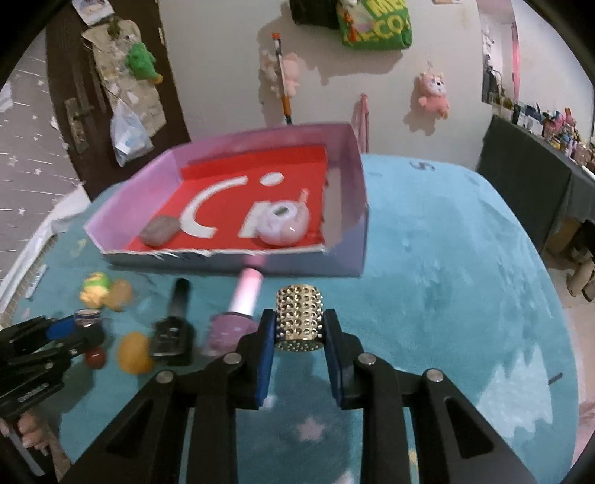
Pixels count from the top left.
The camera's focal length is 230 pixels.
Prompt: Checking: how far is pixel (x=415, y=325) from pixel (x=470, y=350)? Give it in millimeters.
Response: 49 mm

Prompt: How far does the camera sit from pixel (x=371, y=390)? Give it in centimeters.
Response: 6.1 cm

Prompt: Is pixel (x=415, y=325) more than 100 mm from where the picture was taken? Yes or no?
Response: Yes

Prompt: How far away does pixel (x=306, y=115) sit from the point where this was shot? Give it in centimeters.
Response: 104.5 cm

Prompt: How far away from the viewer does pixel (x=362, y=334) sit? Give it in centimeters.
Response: 14.6 cm

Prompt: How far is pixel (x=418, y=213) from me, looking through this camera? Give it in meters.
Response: 0.226 m

